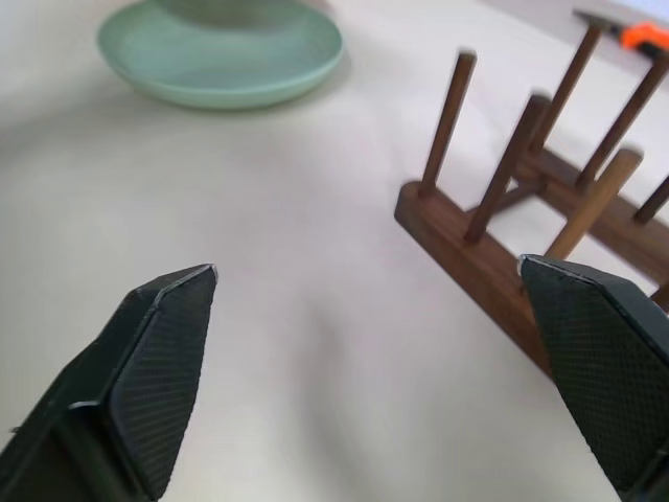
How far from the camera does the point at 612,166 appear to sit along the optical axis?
5.08 inches

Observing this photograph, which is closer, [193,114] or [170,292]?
[170,292]

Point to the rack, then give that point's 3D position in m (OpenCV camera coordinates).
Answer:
(523, 209), at (0.119, -0.025, 0.253)

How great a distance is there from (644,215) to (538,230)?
52 millimetres

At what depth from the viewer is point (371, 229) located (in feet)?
0.76

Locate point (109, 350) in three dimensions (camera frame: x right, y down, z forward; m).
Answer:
(-0.034, 0.015, 0.063)

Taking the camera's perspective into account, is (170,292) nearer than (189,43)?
Yes

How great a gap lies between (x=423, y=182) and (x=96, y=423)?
0.612 ft

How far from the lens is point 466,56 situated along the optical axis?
0.17m

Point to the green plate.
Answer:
(221, 47)

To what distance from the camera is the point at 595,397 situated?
0.07m

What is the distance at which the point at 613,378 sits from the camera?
0.226ft

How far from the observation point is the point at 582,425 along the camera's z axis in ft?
0.25

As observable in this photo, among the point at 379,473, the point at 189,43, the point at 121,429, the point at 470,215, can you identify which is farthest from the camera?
the point at 189,43

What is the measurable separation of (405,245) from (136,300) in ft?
0.56

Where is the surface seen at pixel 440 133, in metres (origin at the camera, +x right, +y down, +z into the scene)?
(0.052, -0.055, 0.192)

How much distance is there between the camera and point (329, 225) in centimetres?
23.0

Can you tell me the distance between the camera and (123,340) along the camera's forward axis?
6.4 centimetres

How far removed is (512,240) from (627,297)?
0.581 feet
